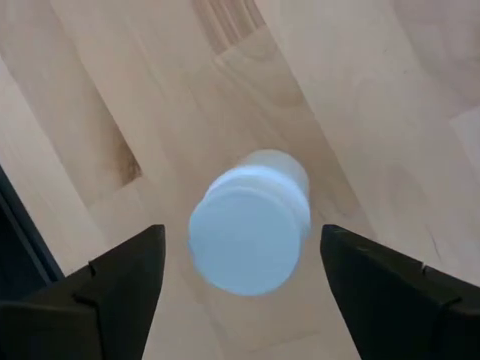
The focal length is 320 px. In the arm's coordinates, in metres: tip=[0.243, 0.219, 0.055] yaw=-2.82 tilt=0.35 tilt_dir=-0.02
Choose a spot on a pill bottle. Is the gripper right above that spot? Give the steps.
Pill bottle: pixel (251, 233)
Where the gripper would land: (241, 236)
Gap right in the image ~ 0.005 m
Gap up in the image ~ 0.007 m
Image right, in the arm's axes = (cos(yaw), sin(yaw)) = (cos(-2.82), sin(-2.82)) = (-0.949, -0.316)
Image up, in the arm's axes = (-sin(yaw), cos(yaw)) = (0.316, -0.949)
Move = gap right * image right + gap up * image up = 0.005 * (-0.949, -0.316) + 0.007 * (0.316, -0.949) = (-0.003, -0.008) m
New position = tip + move = (0.243, 0.219) + (-0.003, -0.008) = (0.240, 0.211) m
Length of the move = sqrt((-0.003)**2 + (-0.008)**2) = 0.009 m
Lined up (within 0.02 m)? 0.009 < 0.02, so yes
